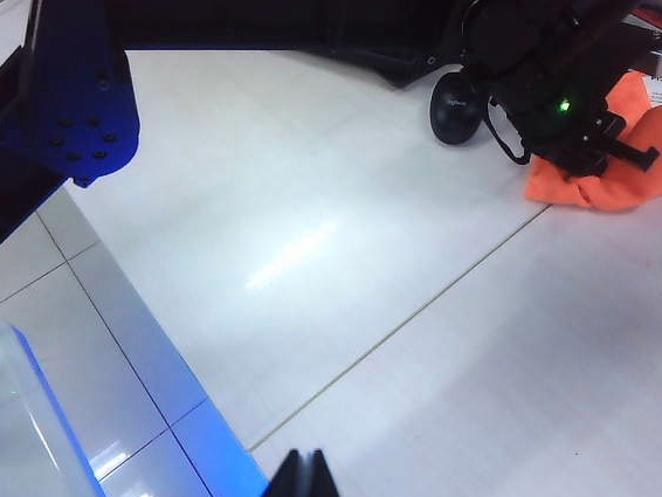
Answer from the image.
**Does point (347,98) appear deeper in the image than point (391,292)?**
Yep

**At what distance from the camera does point (495,453) appear? Report lengths in millimeters. Answer in a sentence.**
Along the camera's viewing axis, point (495,453) is 394 millimetres out.

**What's the camera's distance to point (269,218)? Report lengths in millimeters. Answer in a sentence.**
The distance from the camera to point (269,218) comes out to 550 millimetres.

**Which one's further back, point (192,33) or point (646,339)? Answer in a sentence.**
Ranking point (192,33) and point (646,339) by depth, the farther comes out as point (646,339).

**Depth reading at point (622,237)? Report lengths in millimeters. Answer in a sentence.**
The distance from the camera to point (622,237) is 484 millimetres.

**Any idea how far point (391,292) is from point (192,33)? Report lengths in millimeters. Answer in a sentence.**
The 3D distance between point (391,292) and point (192,33) comes to 290 millimetres.

**Not the pixel distance, the real one: how far is point (347,98) from point (646,339)? Report lengths in millimeters. Answer in a sentence.**
Between point (347,98) and point (646,339), the distance is 409 millimetres.

